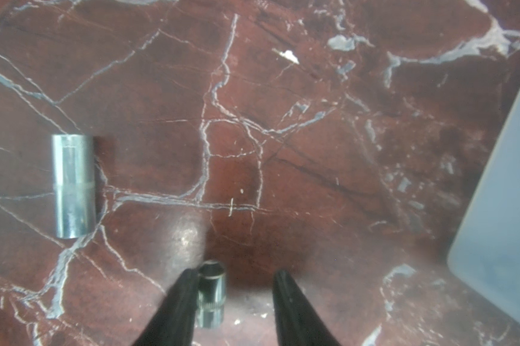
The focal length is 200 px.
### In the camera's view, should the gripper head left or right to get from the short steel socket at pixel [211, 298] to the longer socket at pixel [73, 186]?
left

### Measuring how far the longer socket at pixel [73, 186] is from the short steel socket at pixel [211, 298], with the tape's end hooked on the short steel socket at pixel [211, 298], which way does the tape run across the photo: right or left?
left

